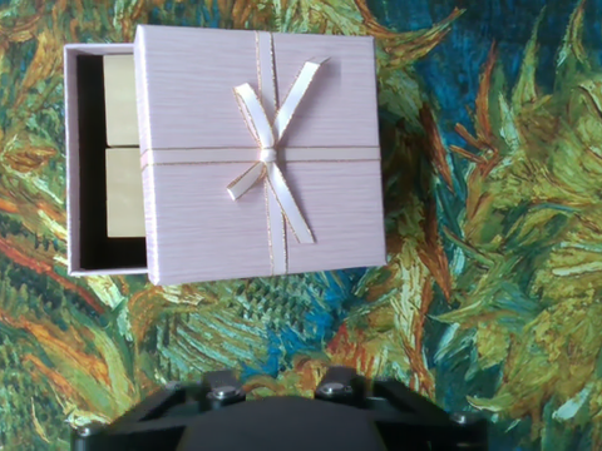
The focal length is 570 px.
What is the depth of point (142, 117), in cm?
33.7
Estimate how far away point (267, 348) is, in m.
0.42
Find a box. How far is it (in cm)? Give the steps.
Pixel: (295, 223)
Edges: (222, 30), (228, 278)
Span in pixels = sqrt((228 - 222)**2 + (278 - 30)**2) = 248 px
Real span ~ 14.8 cm
Distance = focal length * real span / span in pixels = 570 * 14.8 / 248 = 34.0 cm
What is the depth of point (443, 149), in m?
0.43
